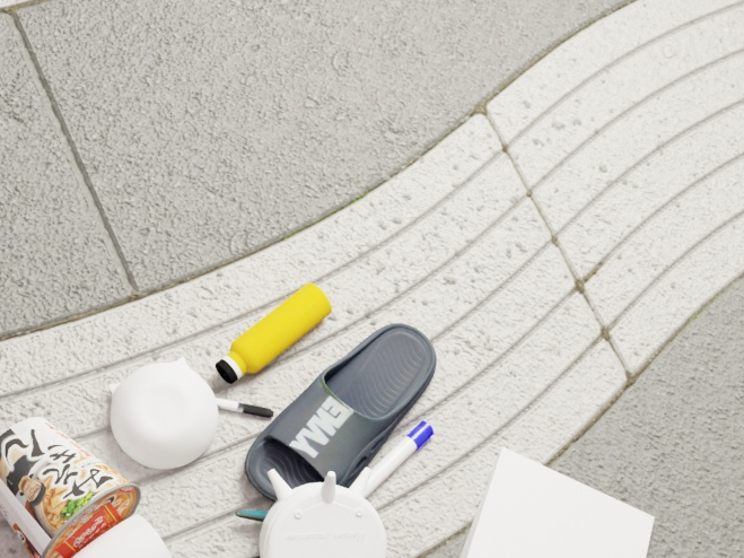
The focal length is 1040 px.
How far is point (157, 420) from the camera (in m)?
1.06
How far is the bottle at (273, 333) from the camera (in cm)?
114.5
